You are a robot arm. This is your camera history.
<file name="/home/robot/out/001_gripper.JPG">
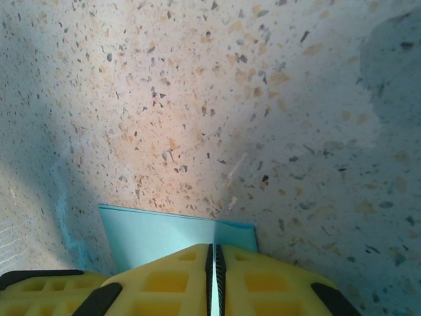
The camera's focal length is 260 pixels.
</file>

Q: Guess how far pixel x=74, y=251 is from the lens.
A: That's 7.0 inches.
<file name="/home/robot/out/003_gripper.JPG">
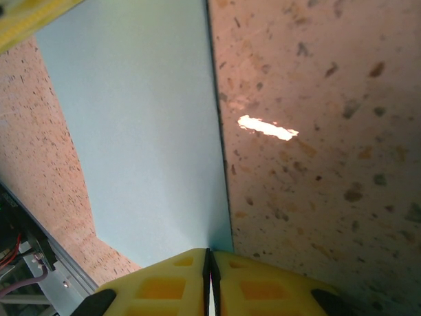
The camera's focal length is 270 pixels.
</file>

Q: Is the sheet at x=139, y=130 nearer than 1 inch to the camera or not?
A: No.
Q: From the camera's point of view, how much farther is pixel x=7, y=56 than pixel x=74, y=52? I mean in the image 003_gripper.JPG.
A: 1.9 inches, approximately.
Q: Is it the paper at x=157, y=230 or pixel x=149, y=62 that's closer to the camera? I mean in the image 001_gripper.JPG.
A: Pixel x=149, y=62 is in front.
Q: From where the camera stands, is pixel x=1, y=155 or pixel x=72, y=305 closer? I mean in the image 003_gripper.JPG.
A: I'd say pixel x=1, y=155.
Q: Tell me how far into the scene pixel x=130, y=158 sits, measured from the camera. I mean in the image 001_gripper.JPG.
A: I'd estimate 4.3 inches.
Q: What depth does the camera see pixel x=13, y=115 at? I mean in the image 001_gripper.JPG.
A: It's about 6.9 inches away.
